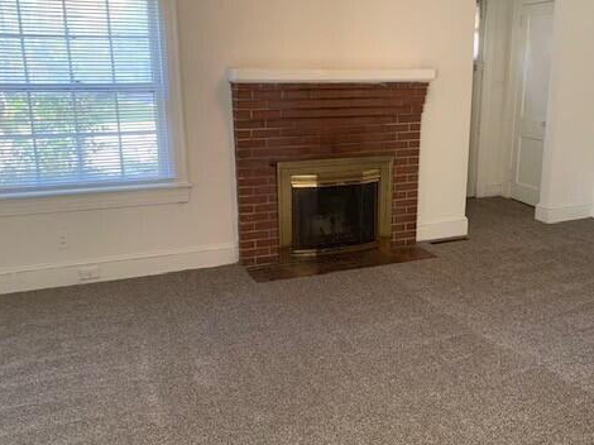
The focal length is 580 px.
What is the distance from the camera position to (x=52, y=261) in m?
4.08

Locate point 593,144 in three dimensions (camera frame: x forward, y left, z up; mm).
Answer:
(5442, -2897, 761)

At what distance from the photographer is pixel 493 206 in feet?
20.0

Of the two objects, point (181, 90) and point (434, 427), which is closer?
point (434, 427)

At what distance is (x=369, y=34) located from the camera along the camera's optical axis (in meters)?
4.44

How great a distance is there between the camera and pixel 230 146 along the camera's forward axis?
429cm

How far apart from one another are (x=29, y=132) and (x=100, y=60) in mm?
651

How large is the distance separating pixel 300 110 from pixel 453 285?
66.3 inches

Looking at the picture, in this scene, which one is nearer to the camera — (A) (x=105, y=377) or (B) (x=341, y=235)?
(A) (x=105, y=377)

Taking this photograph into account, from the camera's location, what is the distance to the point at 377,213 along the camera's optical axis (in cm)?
473

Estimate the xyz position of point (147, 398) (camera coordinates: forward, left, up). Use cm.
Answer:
(270, 68, -81)

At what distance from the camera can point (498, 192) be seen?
259 inches

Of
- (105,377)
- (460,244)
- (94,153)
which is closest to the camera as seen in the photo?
(105,377)

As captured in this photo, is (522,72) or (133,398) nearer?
(133,398)

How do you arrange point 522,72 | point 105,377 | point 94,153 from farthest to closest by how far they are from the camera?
point 522,72, point 94,153, point 105,377

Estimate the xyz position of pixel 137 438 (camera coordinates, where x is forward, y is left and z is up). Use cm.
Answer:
(241, 65, -88)

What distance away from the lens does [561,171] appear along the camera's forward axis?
539 centimetres

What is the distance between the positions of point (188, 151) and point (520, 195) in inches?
153

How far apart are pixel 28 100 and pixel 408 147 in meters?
2.77

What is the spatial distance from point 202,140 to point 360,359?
2.06 meters

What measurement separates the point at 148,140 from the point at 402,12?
7.16 ft

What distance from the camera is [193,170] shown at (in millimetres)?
4251

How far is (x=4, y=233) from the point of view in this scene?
3.94 m
